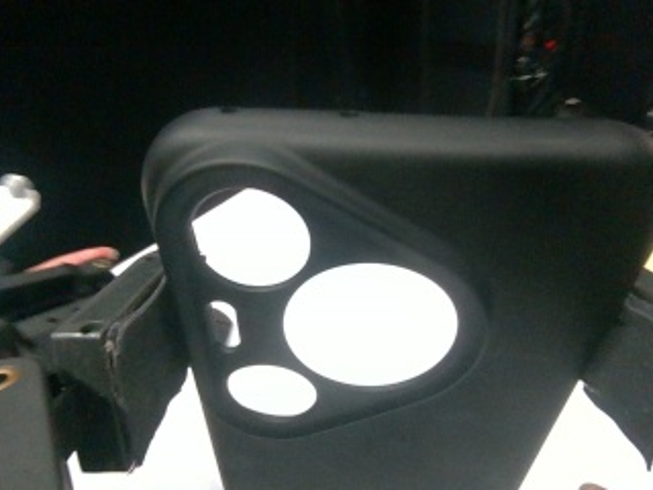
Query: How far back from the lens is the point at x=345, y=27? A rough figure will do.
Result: About 56 inches
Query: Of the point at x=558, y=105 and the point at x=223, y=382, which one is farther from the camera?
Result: The point at x=558, y=105
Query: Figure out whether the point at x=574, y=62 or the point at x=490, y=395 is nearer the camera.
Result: The point at x=490, y=395
